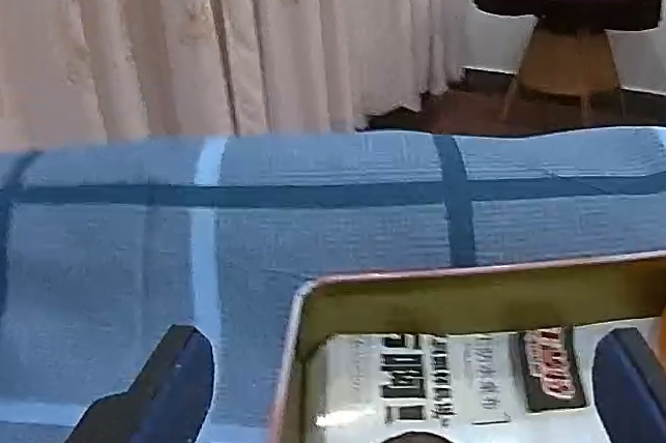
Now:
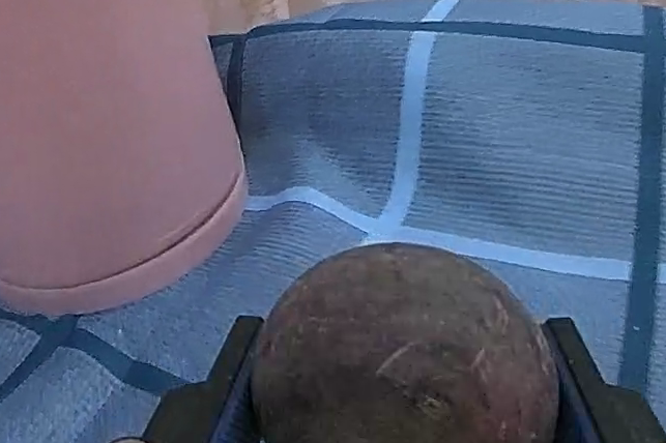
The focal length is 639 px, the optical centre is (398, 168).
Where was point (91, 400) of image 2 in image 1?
out of view
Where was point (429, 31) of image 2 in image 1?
out of view
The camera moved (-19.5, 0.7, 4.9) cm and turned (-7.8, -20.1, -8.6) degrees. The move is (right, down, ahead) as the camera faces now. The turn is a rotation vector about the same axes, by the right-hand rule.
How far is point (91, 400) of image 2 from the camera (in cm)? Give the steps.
Same point in image 1: out of view, so can't triangulate
Depth by eye: about 19.0 cm
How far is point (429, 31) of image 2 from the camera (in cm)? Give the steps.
Same point in image 1: out of view, so can't triangulate
Depth by eye: about 29.0 cm
